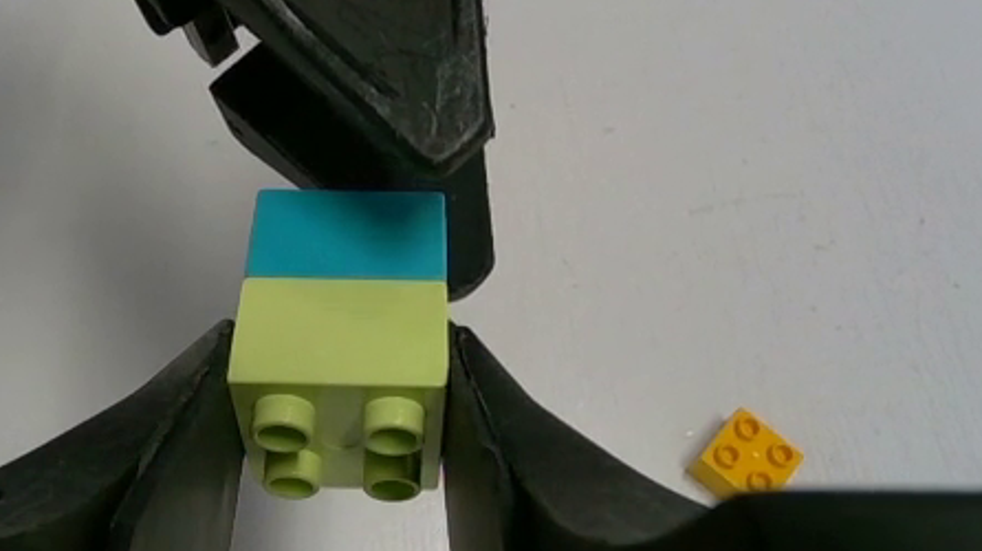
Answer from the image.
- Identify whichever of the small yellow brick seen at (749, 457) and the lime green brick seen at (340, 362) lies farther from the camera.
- the small yellow brick
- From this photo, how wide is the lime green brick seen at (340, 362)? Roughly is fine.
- 0.03 m
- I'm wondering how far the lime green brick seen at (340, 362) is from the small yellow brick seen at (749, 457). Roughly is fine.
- 0.29 m
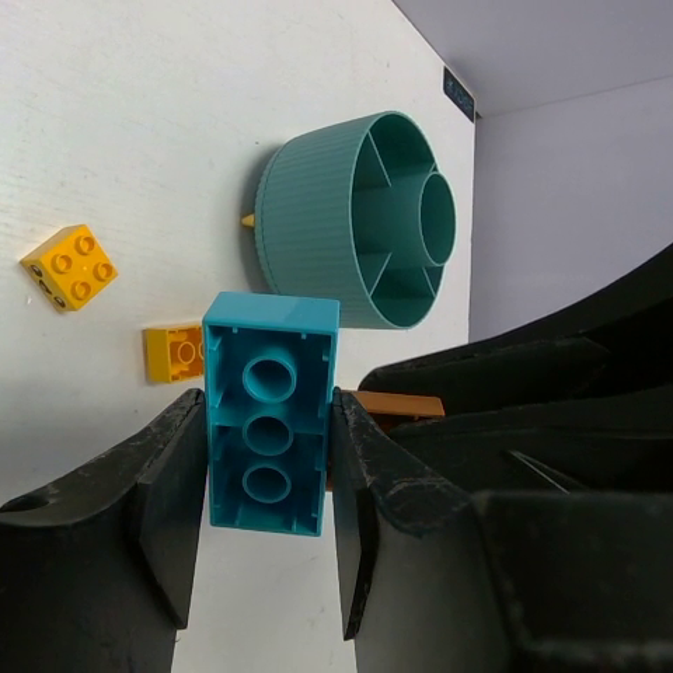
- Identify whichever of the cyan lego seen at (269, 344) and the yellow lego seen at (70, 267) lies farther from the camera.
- the yellow lego
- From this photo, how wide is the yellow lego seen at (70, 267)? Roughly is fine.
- 0.03 m
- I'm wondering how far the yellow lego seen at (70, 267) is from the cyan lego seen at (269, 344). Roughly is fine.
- 0.17 m
